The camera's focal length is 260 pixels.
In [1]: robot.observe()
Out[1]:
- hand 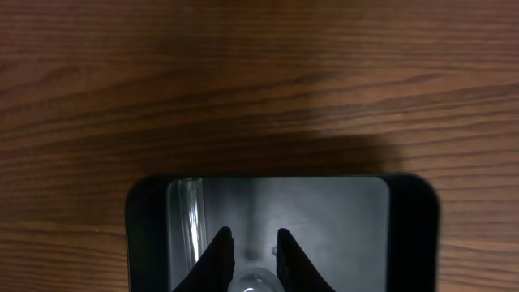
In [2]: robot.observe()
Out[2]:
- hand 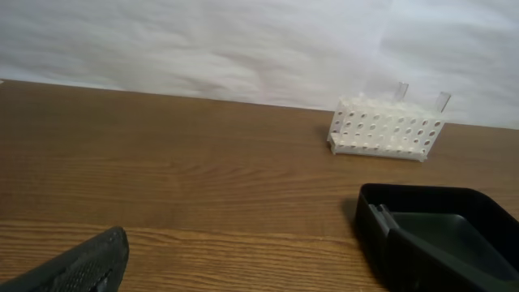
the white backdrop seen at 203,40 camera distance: 0.55 meters.
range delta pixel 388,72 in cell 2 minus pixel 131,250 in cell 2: 0.33 meters.
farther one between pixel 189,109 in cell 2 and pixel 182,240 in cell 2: Pixel 189,109 in cell 2.
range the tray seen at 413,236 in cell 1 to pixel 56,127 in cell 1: 0.27 meters.
